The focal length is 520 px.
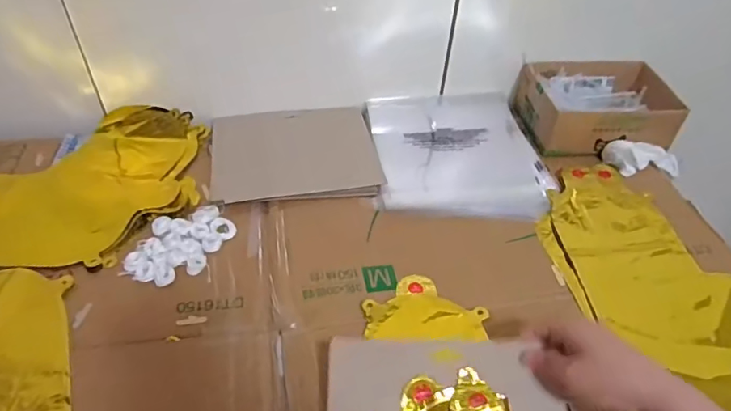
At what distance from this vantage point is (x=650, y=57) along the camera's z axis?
1217 millimetres

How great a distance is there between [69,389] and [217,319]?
131mm

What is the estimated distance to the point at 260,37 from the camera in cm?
68.1

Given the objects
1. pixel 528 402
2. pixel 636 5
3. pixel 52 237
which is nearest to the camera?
pixel 528 402

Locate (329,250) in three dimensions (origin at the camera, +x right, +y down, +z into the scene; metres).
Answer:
(-0.039, 0.049, 0.568)

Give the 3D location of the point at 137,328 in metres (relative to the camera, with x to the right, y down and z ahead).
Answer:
(-0.211, 0.115, 0.487)

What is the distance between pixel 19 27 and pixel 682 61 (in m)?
1.248

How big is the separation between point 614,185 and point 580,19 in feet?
2.471

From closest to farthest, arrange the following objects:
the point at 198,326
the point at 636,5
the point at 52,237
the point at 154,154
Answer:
the point at 198,326
the point at 52,237
the point at 154,154
the point at 636,5

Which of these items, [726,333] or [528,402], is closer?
[528,402]

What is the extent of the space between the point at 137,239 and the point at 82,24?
0.271m

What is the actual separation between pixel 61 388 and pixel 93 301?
89 millimetres

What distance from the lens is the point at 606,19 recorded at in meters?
1.245

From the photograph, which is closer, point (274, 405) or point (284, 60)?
point (274, 405)

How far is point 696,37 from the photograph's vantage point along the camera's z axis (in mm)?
1136

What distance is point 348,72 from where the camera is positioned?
0.727 metres

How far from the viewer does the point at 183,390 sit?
455 mm

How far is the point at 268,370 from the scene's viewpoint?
0.472 meters

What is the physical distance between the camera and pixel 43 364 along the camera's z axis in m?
0.455

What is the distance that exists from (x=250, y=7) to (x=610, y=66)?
517 millimetres

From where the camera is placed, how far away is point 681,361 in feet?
1.596

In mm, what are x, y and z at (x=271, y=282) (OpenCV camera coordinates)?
(-96, 78, 533)

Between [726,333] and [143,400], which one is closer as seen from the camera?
[143,400]
